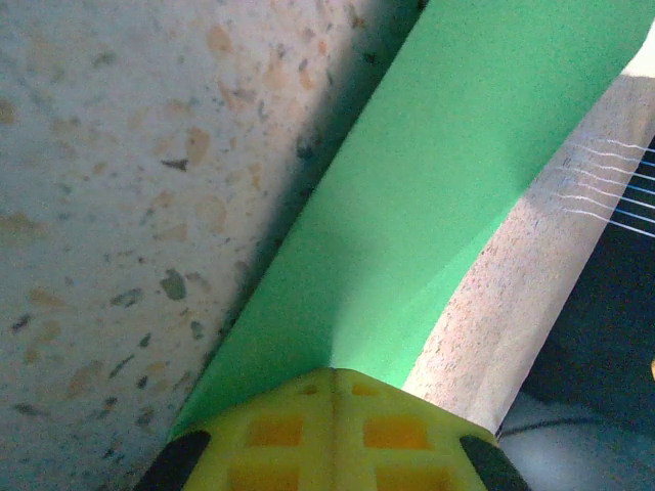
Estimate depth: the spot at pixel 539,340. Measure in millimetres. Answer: Close to 475 mm.
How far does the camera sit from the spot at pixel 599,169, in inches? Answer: 10.7 in or so.
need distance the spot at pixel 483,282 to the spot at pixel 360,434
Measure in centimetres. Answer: My estimate is 12.0 cm.
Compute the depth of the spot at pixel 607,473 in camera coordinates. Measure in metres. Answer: Roughly 0.542 m.
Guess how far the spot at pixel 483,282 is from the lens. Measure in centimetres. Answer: Looks like 16.7 cm.
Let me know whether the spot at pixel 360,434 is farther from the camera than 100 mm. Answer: no
